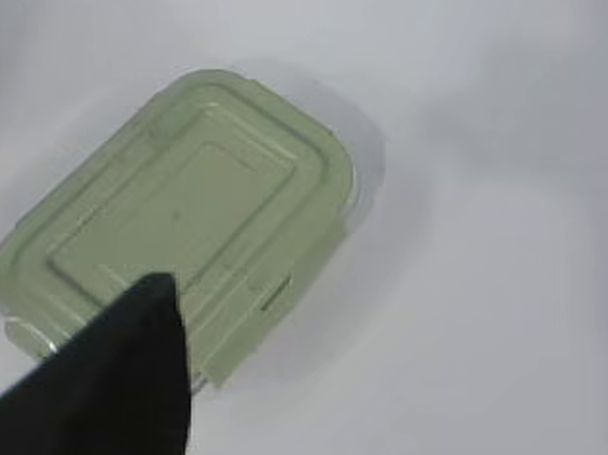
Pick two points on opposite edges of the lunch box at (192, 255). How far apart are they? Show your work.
Physical size ≈ 10.6 cm
Edge pixels: (88, 158), (272, 329)
Size in the image = sqrt((272 - 88)^2 + (329 - 158)^2) = 251 px
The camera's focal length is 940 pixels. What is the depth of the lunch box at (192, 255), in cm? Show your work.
Distance = focal length * physical size / size in the image = 940 * 10.6 / 251 = 39.7 cm
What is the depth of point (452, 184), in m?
0.460
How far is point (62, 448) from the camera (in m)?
0.082
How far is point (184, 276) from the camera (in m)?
0.370
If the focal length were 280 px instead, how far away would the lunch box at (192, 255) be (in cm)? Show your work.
Distance = focal length * physical size / size in the image = 280 * 10.6 / 251 = 11.8 cm
